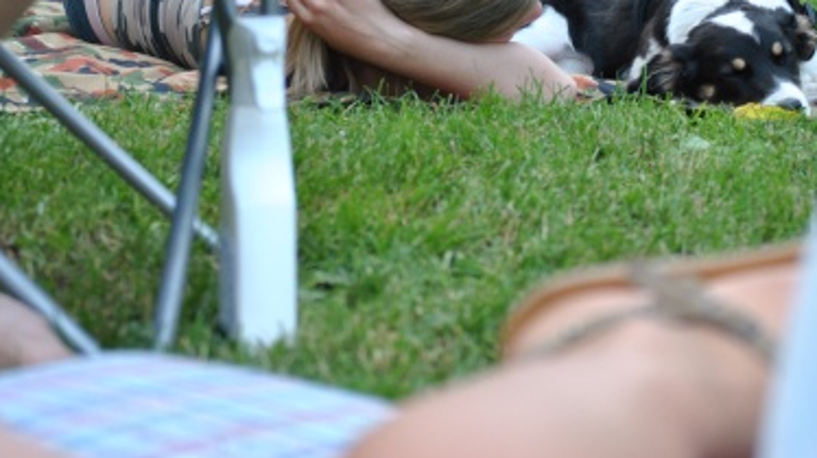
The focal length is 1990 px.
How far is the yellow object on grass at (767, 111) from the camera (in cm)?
383.3
